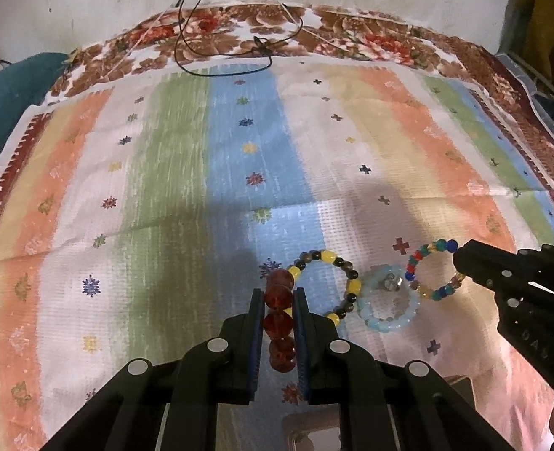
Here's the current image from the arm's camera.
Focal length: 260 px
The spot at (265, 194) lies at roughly 11.5 in from the camera.
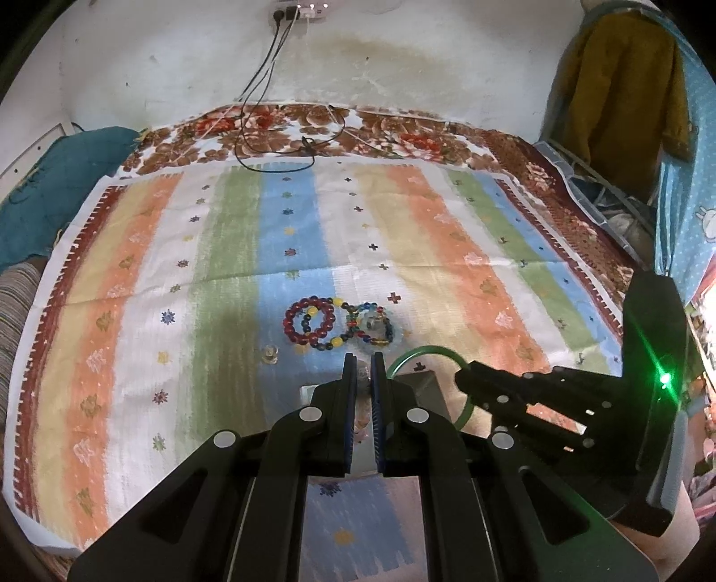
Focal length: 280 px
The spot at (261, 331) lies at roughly 13.5 in from the camera.
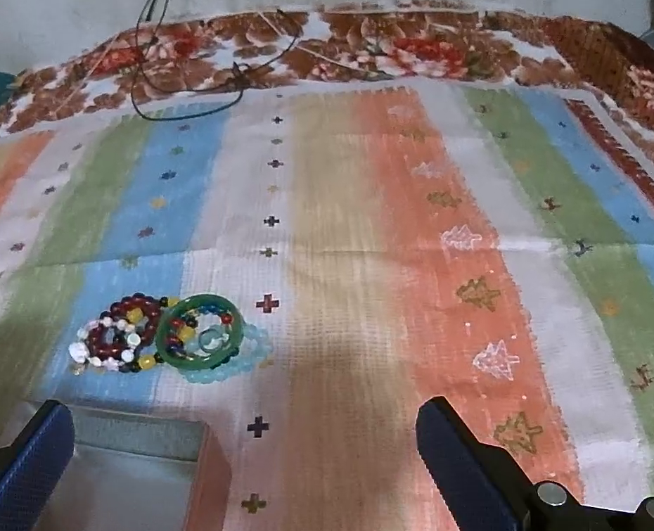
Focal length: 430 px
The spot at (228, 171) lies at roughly 20.9 in from the camera.
